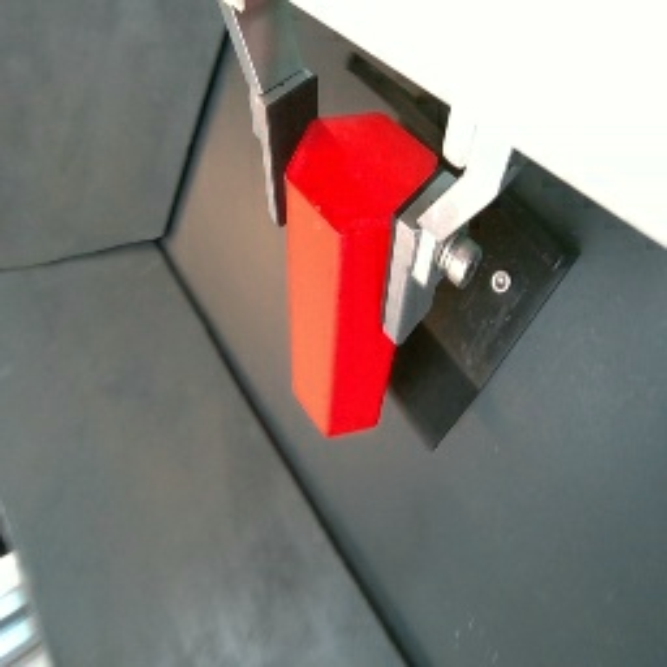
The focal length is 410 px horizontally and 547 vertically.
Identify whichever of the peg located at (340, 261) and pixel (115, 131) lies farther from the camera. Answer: pixel (115, 131)
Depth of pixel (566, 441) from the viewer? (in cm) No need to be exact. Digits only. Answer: 22
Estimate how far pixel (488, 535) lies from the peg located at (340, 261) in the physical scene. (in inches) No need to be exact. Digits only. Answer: 8
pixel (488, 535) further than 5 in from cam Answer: Yep.
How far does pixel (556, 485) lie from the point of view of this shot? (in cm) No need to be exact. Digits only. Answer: 23
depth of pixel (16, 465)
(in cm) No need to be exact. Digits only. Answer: 35
